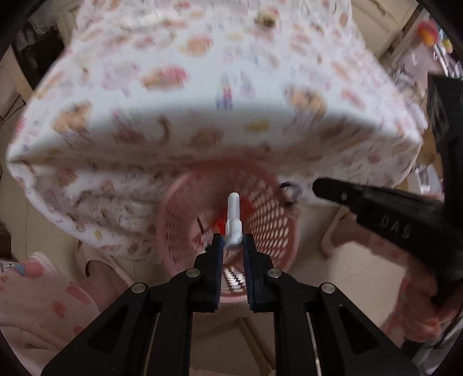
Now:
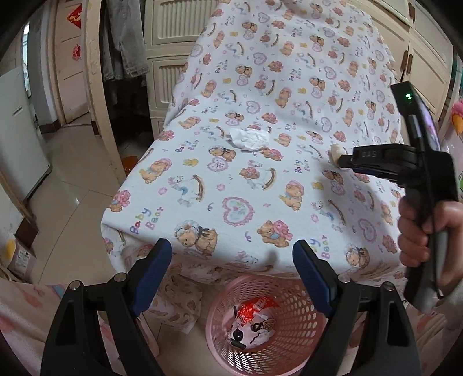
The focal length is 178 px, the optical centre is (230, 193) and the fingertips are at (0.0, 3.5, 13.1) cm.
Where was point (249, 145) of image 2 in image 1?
[146, 24]
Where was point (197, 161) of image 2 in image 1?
[90, 58]
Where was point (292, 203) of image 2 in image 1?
[196, 53]
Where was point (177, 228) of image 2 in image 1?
[56, 119]
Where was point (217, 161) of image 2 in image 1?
[109, 50]
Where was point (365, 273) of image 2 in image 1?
[328, 133]
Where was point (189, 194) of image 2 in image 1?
[75, 86]
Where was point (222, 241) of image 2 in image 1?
[98, 108]
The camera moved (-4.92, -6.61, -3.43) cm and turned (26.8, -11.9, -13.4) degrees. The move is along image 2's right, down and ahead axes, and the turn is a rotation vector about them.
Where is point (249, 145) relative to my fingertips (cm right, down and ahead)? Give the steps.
Same point in image 1: (146, 24)
Lens distortion: too large to triangulate
Depth by eye ≈ 24.3 cm
Right of the camera ≈ 2.7 cm
Down from the camera ≈ -6.7 cm
From the fingertips = (right, down, depth) - fingertips = (2.7, -6.7, 24.3) - (0.0, 3.5, 13.1) = (2.7, -10.2, 11.2) cm
Between the fingers? no
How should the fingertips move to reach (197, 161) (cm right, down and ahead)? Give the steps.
Same point in image 1: (90, 58)
Lens distortion: too large to triangulate
Depth by eye ≈ 22.3 cm
Right of the camera = (x - centre x) · depth / focal length = (197 - 230) · 22.3 / 178 = -4.1 cm
Down from the camera = (y - centre y) · depth / focal length = (161 - 193) · 22.3 / 178 = -4.0 cm
From the fingertips = (right, down, depth) - fingertips = (-4.1, -4.0, 22.3) - (0.0, 3.5, 13.1) = (-4.1, -7.5, 9.2) cm
Between the fingers? no
